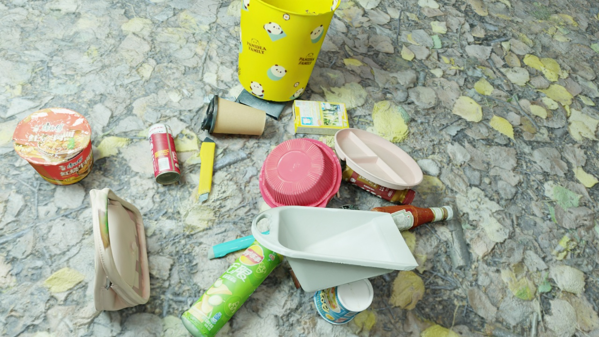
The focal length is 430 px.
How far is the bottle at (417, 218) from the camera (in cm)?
98.9
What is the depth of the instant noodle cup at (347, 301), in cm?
82.6
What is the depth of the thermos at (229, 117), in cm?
102.2
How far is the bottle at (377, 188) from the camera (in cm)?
101.8
